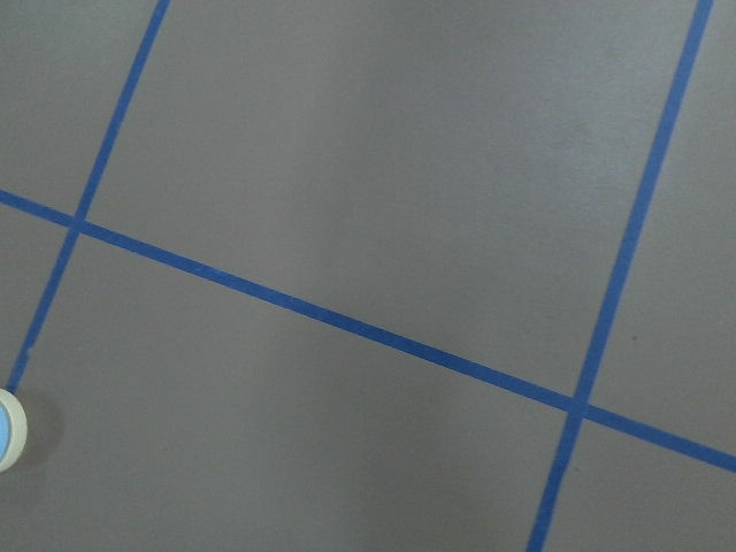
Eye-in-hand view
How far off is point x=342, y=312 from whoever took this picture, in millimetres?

383 mm

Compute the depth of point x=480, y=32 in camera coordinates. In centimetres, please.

39.7 cm

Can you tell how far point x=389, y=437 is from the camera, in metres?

0.368 m

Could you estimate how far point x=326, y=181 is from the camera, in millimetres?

397 mm

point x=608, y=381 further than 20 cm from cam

yes

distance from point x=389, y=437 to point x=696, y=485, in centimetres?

20.0 cm

